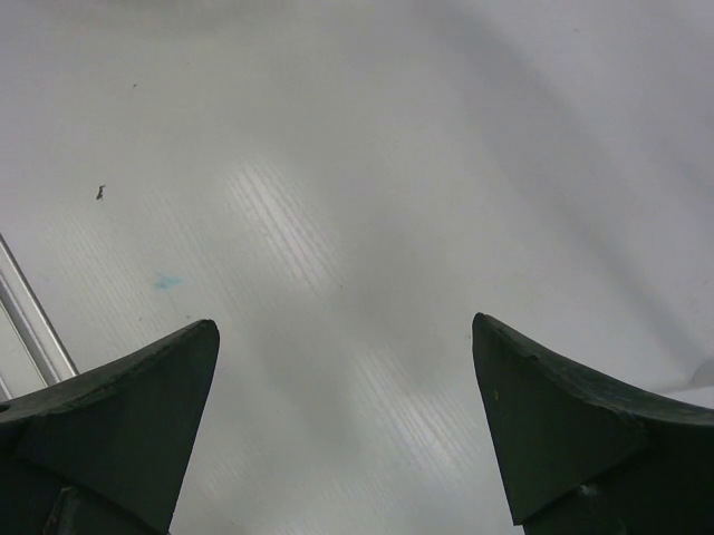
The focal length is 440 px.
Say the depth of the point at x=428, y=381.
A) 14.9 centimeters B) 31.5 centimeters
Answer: B
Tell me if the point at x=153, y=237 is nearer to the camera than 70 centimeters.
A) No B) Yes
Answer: B
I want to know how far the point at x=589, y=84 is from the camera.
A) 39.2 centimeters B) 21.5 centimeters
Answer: A
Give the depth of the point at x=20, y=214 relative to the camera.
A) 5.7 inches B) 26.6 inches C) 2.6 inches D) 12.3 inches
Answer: D
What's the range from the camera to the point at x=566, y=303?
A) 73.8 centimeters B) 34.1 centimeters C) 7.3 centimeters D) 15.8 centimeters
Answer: B
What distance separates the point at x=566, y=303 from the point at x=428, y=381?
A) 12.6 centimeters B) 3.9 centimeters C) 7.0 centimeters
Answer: A
